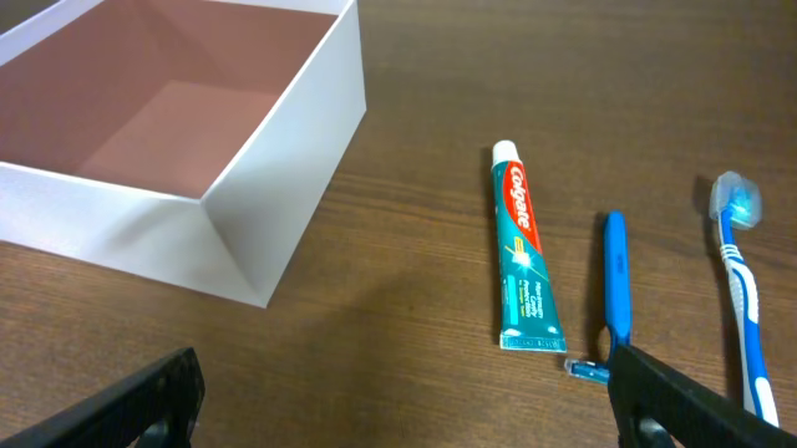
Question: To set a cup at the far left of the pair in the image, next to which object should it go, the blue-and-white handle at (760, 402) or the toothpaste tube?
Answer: the toothpaste tube

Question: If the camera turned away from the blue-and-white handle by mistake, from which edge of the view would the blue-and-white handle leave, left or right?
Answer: right

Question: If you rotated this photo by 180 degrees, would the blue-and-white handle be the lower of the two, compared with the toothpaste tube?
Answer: no

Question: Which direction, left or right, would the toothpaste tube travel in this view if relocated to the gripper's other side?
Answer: left

